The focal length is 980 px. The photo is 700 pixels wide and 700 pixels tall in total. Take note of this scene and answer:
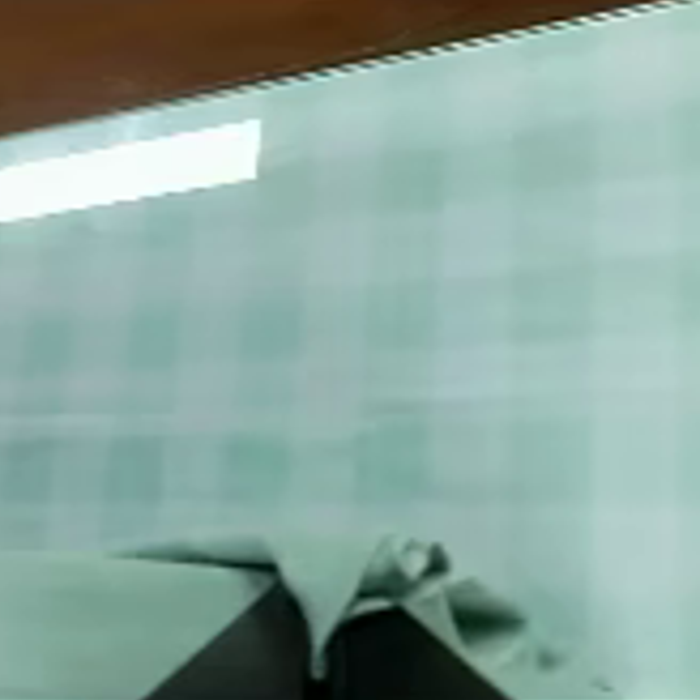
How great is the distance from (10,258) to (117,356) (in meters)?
0.12

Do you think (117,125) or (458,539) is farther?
(117,125)

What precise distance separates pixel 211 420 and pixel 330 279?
0.330ft

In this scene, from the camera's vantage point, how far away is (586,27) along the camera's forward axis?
515mm

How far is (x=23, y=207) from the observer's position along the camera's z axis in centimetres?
64.3

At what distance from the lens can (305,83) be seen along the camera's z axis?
1.898 feet

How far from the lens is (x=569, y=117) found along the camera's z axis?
1.647ft

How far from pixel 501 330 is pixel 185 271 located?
0.20 m

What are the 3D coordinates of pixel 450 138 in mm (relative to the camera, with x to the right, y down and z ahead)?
(53, -112, 526)

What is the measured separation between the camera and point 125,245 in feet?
1.96

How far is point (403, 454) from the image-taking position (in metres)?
0.48

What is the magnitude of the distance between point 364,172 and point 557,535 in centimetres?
22.4

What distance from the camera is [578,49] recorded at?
0.51 m

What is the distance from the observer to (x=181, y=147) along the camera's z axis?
60.3cm

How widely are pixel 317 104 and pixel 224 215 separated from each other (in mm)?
83

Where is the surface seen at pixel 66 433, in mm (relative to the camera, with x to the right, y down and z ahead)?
(-167, 49, 570)

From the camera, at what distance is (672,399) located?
1.435 feet

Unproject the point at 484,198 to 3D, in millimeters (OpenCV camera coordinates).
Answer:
(68, -77, 506)

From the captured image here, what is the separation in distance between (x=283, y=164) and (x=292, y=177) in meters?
0.01
